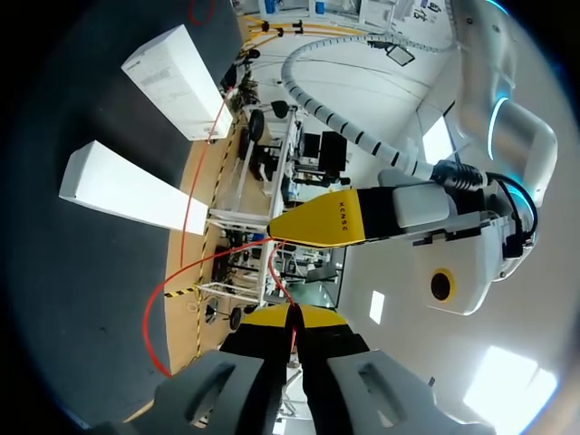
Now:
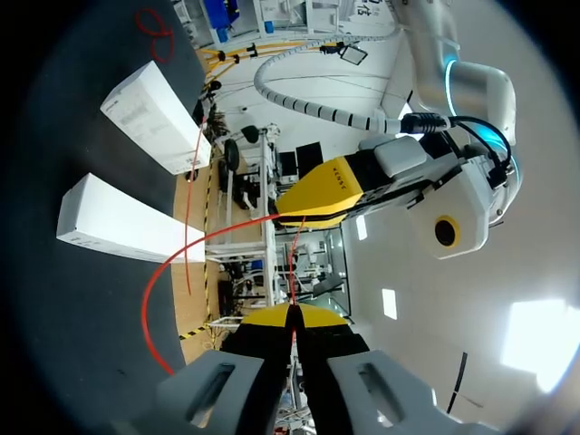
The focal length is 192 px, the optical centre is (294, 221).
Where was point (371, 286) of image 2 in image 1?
[363, 286]
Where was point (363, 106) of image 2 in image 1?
[398, 107]
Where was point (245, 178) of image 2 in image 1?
[265, 150]
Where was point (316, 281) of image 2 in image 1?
[312, 267]
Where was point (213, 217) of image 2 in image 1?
[225, 182]
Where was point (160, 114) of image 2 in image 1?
[183, 81]
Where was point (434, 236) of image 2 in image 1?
[429, 284]
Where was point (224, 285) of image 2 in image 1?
[221, 250]
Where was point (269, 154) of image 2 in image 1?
[294, 132]
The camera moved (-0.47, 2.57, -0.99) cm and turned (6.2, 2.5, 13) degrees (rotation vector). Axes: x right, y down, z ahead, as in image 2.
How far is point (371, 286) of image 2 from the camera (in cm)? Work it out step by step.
Match in image 1: (363, 286)
Lens distortion: too large to triangulate
Depth ≈ 406.6 cm
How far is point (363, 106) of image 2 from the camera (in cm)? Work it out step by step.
Match in image 1: (398, 107)
Lens distortion: too large to triangulate
Depth ≈ 265.0 cm
